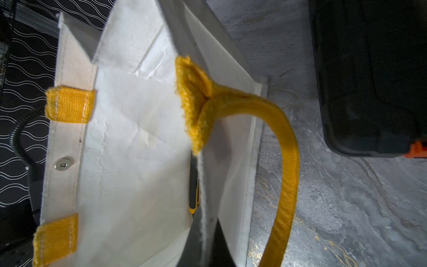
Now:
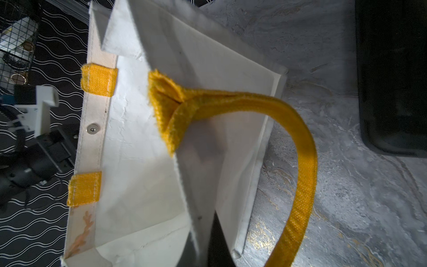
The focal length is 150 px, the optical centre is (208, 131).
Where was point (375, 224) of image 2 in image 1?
[347, 224]
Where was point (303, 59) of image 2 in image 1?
[271, 66]
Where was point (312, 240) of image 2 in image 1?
[292, 245]
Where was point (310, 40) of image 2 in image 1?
[275, 47]
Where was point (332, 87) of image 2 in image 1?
[298, 91]
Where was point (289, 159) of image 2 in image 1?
[265, 165]
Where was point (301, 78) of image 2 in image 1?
[270, 84]
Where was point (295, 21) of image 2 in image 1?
[262, 29]
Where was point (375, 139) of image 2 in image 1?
[334, 142]
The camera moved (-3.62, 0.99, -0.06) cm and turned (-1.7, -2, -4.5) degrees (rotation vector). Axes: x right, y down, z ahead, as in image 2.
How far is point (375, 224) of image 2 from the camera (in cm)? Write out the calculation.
Match in image 1: (347, 224)
Lens distortion: small, but non-square pixels can throw off triangulation
Depth by eye ~ 19.2 cm
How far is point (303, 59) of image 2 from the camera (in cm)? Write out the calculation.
Match in image 1: (271, 66)
Lens distortion: small, but non-square pixels can throw off triangulation
Depth by eye ~ 26.5 cm
